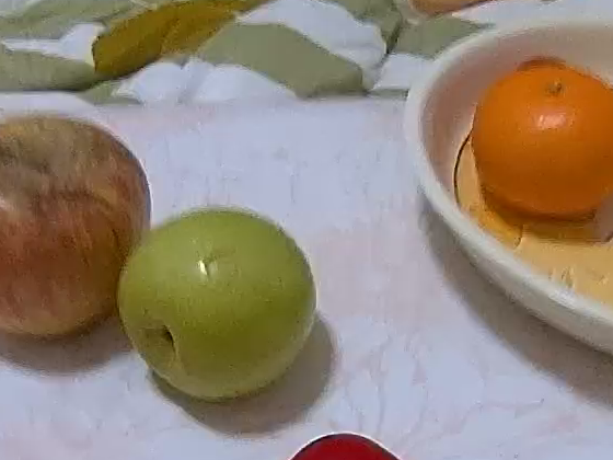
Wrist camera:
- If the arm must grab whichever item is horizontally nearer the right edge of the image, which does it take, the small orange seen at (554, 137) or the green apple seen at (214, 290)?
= the small orange
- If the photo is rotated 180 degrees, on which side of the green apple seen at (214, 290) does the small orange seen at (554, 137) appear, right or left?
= left
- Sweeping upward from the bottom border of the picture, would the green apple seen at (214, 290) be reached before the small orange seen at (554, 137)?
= yes
